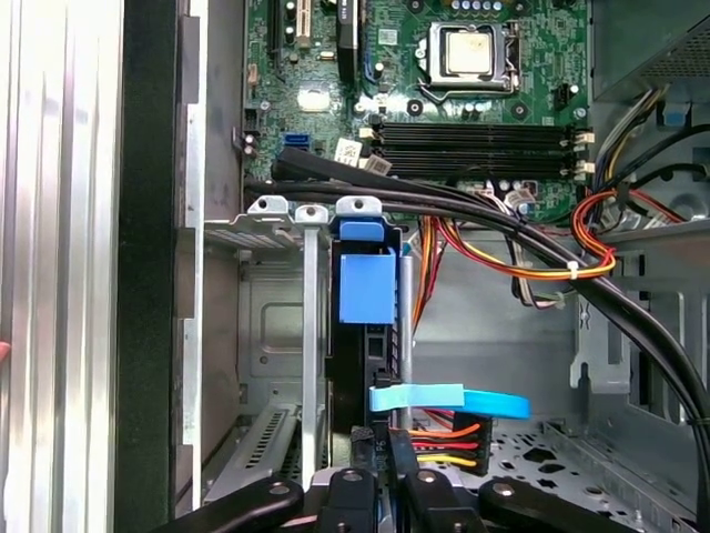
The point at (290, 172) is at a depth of 25.3 centimetres.
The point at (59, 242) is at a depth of 31.7 centimetres.
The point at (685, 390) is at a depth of 19.4 centimetres.
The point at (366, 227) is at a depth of 16.3 centimetres.
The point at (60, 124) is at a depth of 32.0 centimetres.
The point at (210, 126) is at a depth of 22.9 centimetres.
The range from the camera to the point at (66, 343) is 31.6 centimetres.
